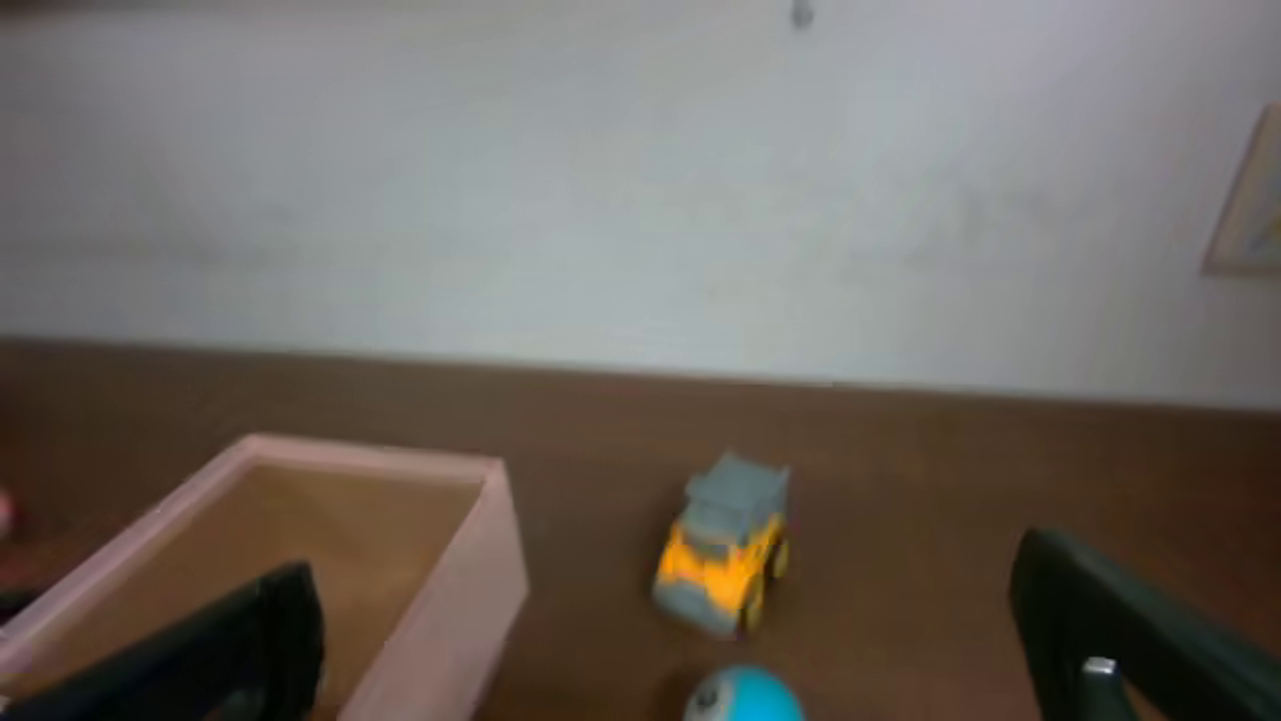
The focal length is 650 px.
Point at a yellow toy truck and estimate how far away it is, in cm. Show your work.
Pixel: (727, 541)
Opposite edges: (701, 625), (759, 465)
Apparent size = √((759 − 701)² + (625 − 465)²) = 170 px
True size ≈ 10.7 cm
Depth = focal length × true size ÷ apparent size = 650 × 10.7 ÷ 170 = 40.9 cm
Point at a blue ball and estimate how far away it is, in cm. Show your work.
Pixel: (753, 691)
Opposite edges: (695, 693), (791, 693)
Apparent size = 791 − 695 = 96 px
True size ≈ 4.5 cm
Depth = focal length × true size ÷ apparent size = 650 × 4.5 ÷ 96 = 30.5 cm
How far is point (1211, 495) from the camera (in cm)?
48.1
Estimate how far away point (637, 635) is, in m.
0.396
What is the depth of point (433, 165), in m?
0.633
